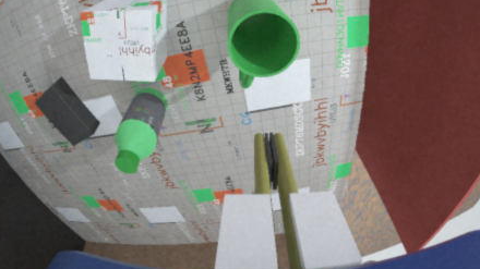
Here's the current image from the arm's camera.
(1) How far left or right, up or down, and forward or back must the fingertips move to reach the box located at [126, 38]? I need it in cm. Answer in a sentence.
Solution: Getting the fingertips onto the box located at [126, 38] requires moving 14.8 centimetres to the left, 6.1 centimetres up and 12.6 centimetres forward.
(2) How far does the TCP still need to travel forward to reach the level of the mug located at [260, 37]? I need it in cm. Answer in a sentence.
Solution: The axial distance from the jaws to the mug located at [260, 37] is 21.6 centimetres.
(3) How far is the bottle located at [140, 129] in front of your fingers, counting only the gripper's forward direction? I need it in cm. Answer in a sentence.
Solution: Depth-wise, along the approach, the bottle located at [140, 129] lies in front of the fingers by 13.7 centimetres.
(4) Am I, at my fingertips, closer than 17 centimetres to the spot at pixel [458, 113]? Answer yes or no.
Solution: No
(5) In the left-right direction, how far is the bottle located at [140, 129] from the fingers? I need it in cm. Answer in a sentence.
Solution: Measured sideways from the fingers, the position of the bottle located at [140, 129] is 14.9 centimetres to the left.
